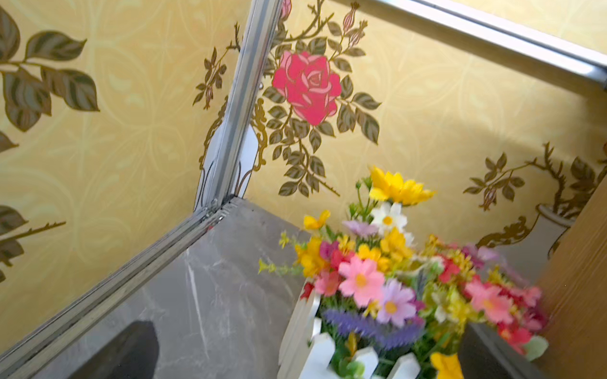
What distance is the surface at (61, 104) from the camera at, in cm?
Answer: It's 26.6 centimetres away.
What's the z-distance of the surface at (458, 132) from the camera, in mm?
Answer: 509 millimetres from the camera.
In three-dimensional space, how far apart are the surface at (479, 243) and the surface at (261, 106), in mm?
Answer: roughly 439 millimetres
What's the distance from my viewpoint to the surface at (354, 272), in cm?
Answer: Estimated at 24.0 centimetres.
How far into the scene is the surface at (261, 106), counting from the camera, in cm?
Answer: Its depth is about 58.0 centimetres.
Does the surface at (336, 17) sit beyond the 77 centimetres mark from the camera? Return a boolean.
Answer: false
